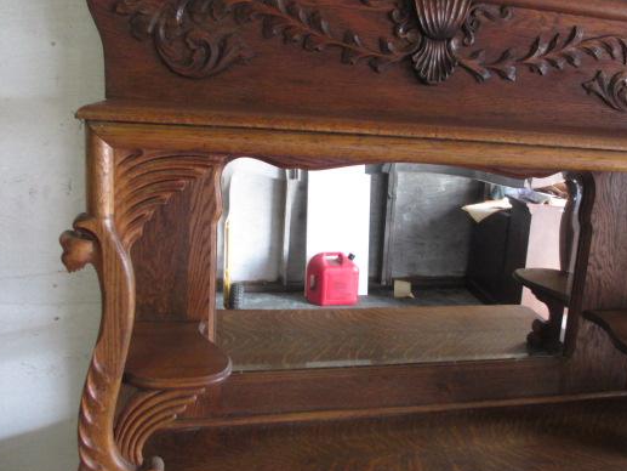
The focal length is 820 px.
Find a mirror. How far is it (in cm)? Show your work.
Pixel: (392, 264)
Endpoints: (221, 267), (574, 256)
Apparent size = sqrt((574 - 221)^2 + (267 - 256)^2) = 353 px
Real size: about 69.0 cm
Distance = focal length * real size / apparent size = 820 * 69.0 / 353 = 160.3 cm
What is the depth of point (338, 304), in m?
1.61
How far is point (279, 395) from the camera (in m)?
1.54
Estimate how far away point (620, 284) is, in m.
1.68
